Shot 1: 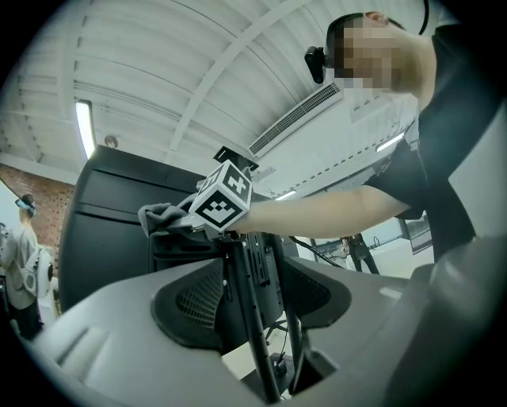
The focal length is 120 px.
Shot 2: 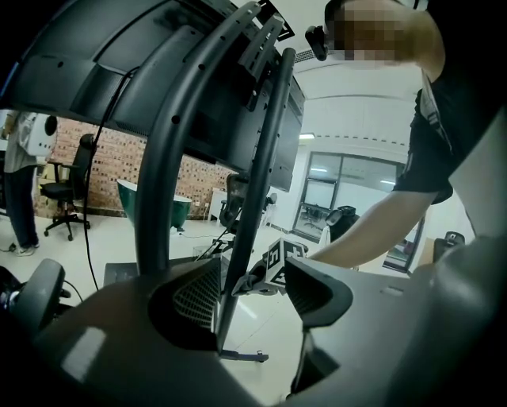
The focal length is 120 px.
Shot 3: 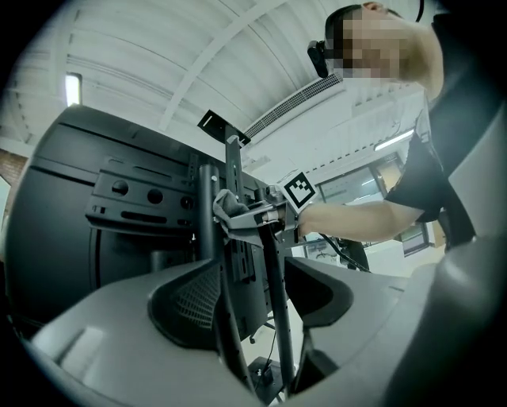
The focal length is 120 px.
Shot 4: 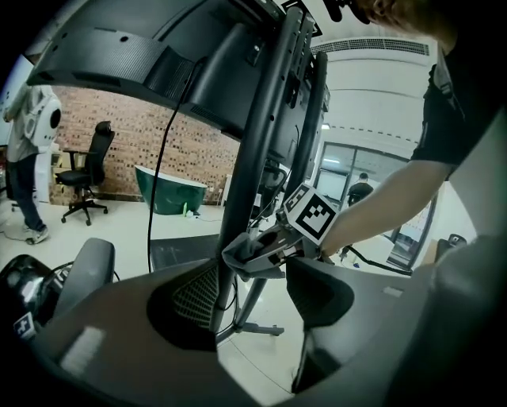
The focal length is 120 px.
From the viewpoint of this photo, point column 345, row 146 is 2.79 meters away.
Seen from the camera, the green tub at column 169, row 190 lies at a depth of 1.60 meters.
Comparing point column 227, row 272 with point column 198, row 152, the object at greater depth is point column 198, row 152.
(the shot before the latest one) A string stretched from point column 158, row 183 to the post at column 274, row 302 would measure 0.44 meters.
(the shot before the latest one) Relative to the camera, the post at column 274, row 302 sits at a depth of 0.30 meters.
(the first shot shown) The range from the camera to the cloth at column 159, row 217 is 0.20 meters.
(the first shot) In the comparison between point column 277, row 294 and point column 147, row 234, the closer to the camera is point column 147, row 234.
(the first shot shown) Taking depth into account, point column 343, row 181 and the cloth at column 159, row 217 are 4.20 meters apart.
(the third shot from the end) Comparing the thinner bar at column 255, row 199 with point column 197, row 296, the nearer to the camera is point column 197, row 296.
